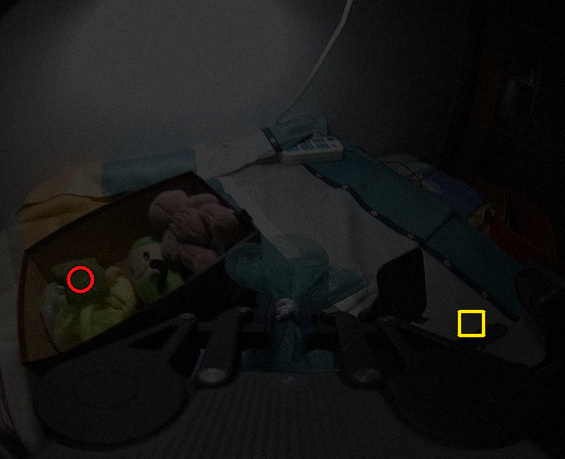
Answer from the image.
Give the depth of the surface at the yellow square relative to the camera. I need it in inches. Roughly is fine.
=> 12
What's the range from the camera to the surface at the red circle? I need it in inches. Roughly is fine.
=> 9
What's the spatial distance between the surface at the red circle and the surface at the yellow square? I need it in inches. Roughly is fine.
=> 21
